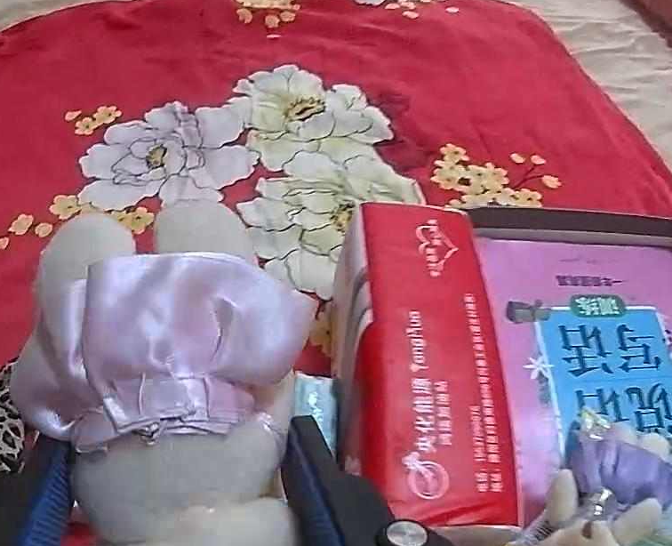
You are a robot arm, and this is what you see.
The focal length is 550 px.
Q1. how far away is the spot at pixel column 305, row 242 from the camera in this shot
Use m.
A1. 0.387m.

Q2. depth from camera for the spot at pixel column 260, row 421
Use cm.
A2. The spot at pixel column 260, row 421 sits about 10.9cm away.

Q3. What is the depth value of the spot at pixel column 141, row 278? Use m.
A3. Close to 0.106m.

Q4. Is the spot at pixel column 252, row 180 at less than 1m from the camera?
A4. yes

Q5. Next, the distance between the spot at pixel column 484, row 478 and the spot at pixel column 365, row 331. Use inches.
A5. Looks like 3.4in.

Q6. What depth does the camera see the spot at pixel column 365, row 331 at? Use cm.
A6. The camera is 25.4cm from the spot at pixel column 365, row 331.

